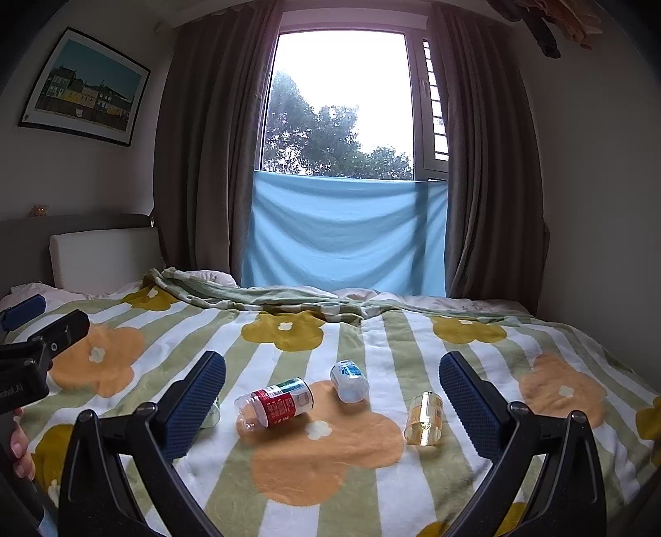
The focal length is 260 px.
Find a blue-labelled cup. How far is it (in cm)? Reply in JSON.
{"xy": [349, 380], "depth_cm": 43.6}
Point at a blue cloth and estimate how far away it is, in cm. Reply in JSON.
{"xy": [347, 236], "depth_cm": 127.8}
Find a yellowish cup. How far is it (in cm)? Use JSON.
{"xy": [424, 418], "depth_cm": 33.2}
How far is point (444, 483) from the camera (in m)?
0.23
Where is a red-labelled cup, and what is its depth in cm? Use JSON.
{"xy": [274, 407], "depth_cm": 35.7}
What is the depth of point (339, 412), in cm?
41.6
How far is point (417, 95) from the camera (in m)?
1.10
